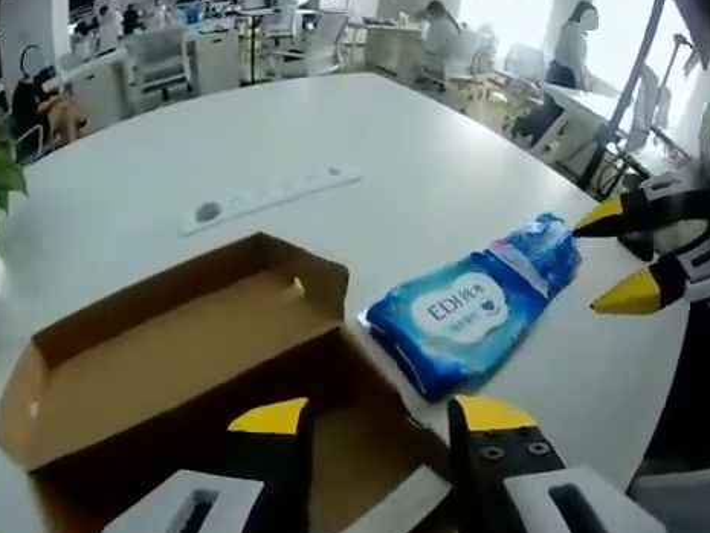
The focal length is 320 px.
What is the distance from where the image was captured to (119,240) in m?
0.374

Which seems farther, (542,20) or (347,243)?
(542,20)

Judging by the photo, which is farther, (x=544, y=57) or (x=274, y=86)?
(x=544, y=57)

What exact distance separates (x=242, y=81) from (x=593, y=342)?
3445mm

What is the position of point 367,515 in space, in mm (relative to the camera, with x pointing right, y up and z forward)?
(3, -151, 153)

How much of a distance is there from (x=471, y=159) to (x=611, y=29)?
4.559 m

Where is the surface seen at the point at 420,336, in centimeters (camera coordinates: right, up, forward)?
(5.8, -6.3, 27.9)

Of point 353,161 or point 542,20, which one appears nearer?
point 353,161

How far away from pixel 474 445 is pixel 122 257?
0.452m

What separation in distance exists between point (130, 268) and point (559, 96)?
2.299 meters

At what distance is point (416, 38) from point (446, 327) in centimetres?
378.0

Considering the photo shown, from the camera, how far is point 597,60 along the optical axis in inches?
106.57

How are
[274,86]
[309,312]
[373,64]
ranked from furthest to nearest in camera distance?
[373,64] > [274,86] > [309,312]

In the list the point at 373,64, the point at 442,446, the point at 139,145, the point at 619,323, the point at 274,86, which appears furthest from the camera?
the point at 373,64

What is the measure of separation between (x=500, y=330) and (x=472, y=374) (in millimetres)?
60

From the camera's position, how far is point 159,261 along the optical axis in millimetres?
357

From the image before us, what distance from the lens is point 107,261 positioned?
0.346 m

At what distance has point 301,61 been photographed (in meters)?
2.236

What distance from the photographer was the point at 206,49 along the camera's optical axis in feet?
6.826

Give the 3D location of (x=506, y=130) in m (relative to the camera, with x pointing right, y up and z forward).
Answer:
(1.513, 1.384, 2.801)

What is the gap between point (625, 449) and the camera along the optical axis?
0.215 metres

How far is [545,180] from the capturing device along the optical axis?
1.902 ft

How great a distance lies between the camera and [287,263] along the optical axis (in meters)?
0.294
